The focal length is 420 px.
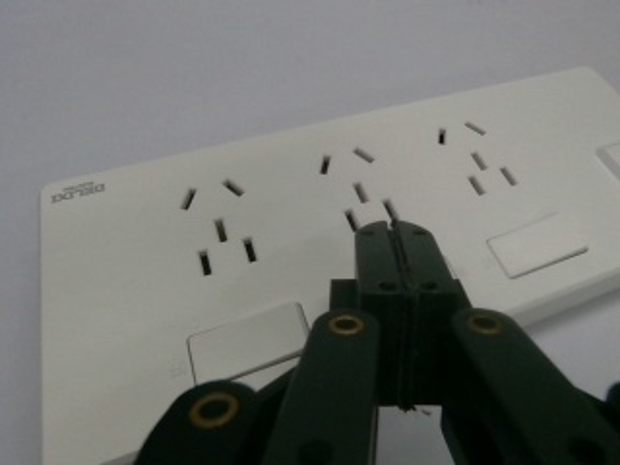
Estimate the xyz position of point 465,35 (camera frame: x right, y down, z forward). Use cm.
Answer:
(8.4, -10.6, 22.0)

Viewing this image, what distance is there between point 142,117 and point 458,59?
0.506ft

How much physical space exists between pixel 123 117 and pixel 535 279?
0.569 ft

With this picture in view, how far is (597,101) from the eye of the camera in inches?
6.18

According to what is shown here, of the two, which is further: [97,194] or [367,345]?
[97,194]

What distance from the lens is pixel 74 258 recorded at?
122 mm

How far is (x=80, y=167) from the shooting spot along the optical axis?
0.172 metres

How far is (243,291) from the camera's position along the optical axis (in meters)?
0.116

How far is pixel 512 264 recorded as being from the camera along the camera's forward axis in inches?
4.66

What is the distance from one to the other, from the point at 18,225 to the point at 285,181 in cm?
9.8

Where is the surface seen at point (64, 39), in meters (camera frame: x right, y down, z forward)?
(-0.119, -0.095, 0.216)

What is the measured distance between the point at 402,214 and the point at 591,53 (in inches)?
6.87

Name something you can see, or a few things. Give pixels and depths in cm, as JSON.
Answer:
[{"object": "power strip", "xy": [324, 212], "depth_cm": 12.9}]

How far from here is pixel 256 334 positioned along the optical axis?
0.355ft

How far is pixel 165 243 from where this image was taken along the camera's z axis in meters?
0.124

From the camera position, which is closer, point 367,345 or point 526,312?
point 367,345

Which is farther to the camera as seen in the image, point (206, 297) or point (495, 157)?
point (495, 157)

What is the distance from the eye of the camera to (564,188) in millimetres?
134
